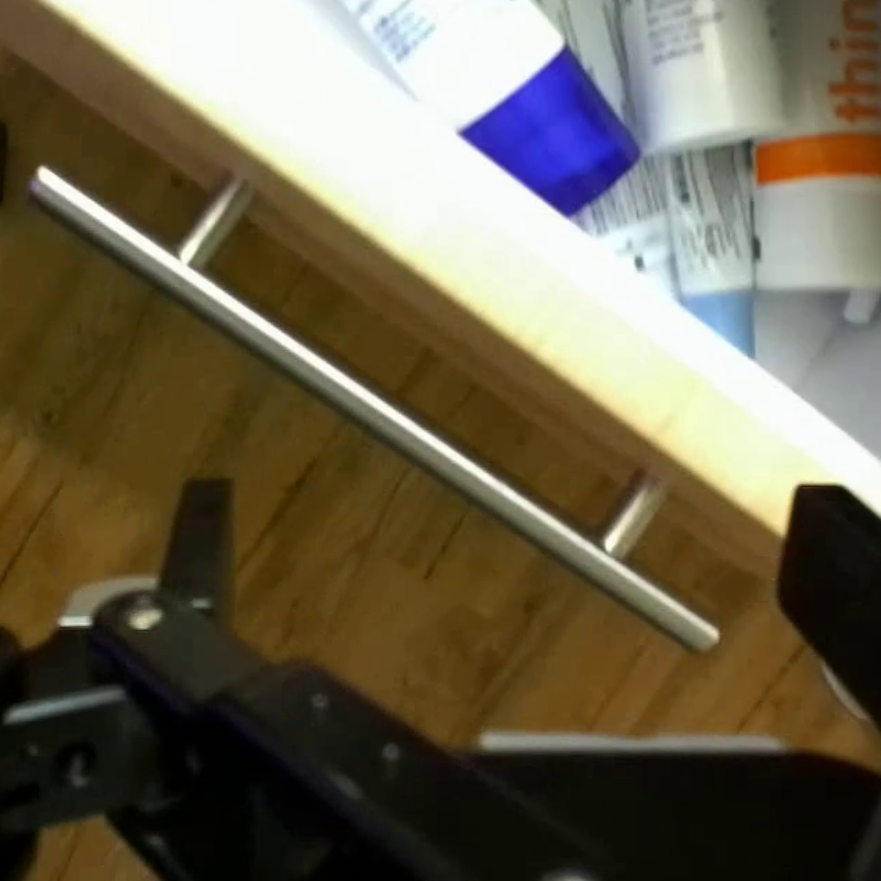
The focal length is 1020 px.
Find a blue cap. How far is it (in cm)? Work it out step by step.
Pixel: (555, 138)
Edges: (513, 90), (600, 195)
Size in pixels = √((600 − 513)² + (195 − 90)²) = 136 px
Real size ≈ 3.5 cm
Depth = focal length × real size ÷ size in pixels = 1020 × 3.5 ÷ 136 = 26.2 cm
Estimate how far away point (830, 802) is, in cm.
9.0
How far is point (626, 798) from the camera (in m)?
0.090
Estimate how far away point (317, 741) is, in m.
0.088
